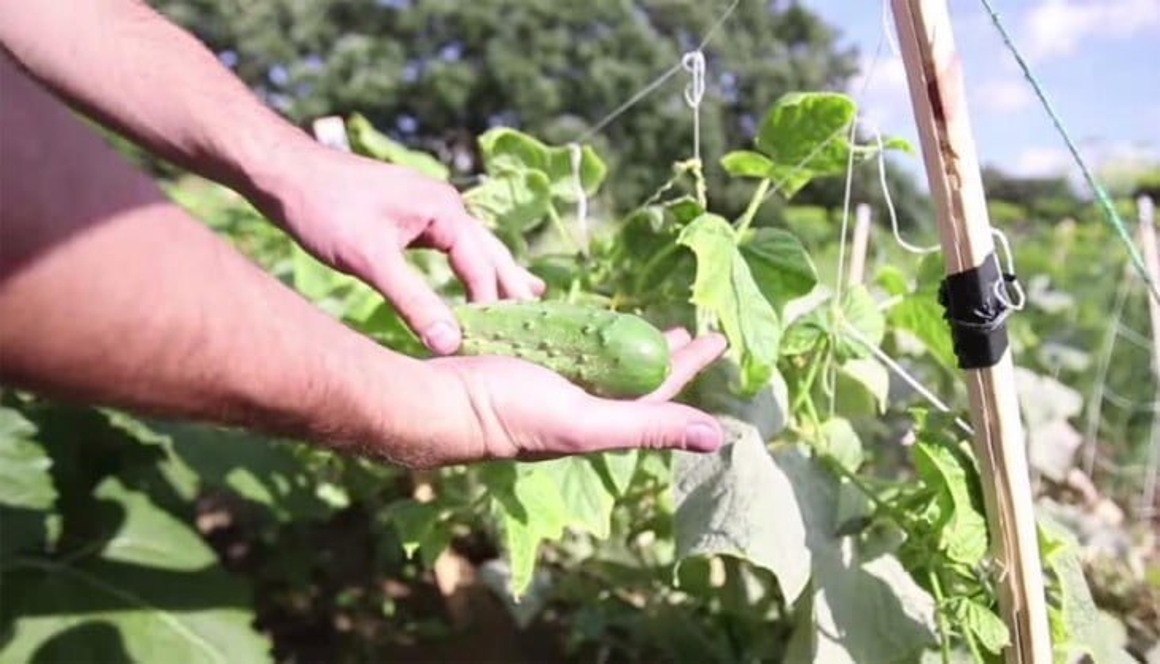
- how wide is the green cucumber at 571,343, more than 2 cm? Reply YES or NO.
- YES
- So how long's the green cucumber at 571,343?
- 12.5 cm
